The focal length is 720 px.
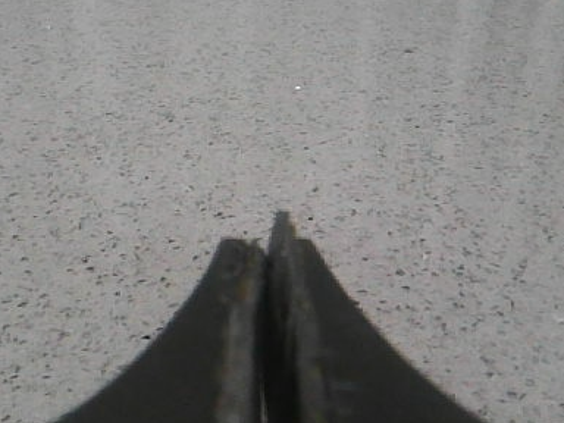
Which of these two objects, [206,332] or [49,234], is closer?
[206,332]

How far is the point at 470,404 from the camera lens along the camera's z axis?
20.1 cm

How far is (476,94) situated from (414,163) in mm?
83

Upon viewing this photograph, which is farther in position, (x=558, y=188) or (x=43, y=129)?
(x=43, y=129)

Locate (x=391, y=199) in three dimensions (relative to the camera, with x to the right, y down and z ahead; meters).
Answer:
(0.042, -0.005, 0.276)

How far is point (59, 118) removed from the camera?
319mm

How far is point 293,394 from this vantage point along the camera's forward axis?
0.285 ft

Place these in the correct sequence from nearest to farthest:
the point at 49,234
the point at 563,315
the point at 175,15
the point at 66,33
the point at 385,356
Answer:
1. the point at 385,356
2. the point at 563,315
3. the point at 49,234
4. the point at 66,33
5. the point at 175,15

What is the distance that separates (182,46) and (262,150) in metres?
0.127

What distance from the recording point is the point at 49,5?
0.452m

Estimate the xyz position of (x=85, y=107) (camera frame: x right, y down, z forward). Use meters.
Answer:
(-0.091, -0.048, 0.328)

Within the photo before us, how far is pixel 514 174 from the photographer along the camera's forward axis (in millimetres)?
294

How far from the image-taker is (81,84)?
350 mm

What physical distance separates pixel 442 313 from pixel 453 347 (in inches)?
0.54

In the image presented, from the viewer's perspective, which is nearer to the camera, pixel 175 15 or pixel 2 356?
pixel 2 356

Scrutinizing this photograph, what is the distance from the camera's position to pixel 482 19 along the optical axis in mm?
460

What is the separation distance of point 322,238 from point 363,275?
2.5 cm

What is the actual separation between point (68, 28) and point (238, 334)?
1.216ft

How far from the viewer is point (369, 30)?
1.429ft

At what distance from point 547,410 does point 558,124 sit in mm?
177

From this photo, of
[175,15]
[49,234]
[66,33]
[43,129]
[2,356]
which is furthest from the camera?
[175,15]

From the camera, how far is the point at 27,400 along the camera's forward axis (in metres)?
0.189

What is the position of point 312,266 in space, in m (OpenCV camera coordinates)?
(0.004, 0.008, 0.108)
